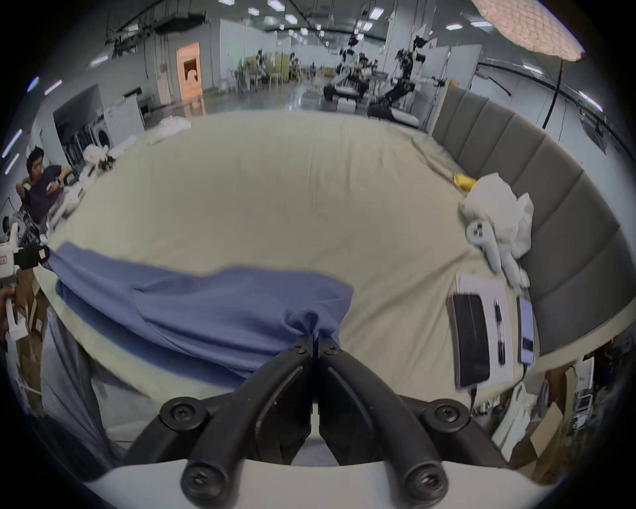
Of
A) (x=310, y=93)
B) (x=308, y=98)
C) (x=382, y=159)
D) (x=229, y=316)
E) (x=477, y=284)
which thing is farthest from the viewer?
(x=310, y=93)

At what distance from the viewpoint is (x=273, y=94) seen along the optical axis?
3260 millimetres

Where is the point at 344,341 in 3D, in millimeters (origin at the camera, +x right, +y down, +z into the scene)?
(32, 105, 213)

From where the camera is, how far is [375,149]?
0.535 meters

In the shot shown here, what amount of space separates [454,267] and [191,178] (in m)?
0.619

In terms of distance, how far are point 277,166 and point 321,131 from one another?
30.2 cm

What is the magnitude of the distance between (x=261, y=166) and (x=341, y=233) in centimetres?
27.1

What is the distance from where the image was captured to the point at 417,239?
32.3cm

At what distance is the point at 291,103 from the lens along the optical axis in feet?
9.051

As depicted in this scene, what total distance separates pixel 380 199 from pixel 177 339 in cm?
42.4

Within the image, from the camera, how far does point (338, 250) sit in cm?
29.1

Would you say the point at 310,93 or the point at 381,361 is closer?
the point at 381,361

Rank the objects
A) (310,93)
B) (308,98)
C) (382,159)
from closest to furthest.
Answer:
(382,159) < (308,98) < (310,93)

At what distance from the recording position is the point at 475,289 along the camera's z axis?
0.267 meters

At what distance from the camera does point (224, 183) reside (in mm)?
365

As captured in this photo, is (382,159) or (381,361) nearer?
(381,361)

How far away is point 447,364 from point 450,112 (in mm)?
1014

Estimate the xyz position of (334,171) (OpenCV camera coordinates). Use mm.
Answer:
(37, -198, 420)

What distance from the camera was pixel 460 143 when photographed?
55.5 centimetres

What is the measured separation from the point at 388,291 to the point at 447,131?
0.902 meters

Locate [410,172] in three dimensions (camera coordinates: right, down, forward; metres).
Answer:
(0.270, -0.240, 0.473)

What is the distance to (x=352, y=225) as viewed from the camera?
0.323 metres

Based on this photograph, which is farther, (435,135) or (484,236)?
(435,135)
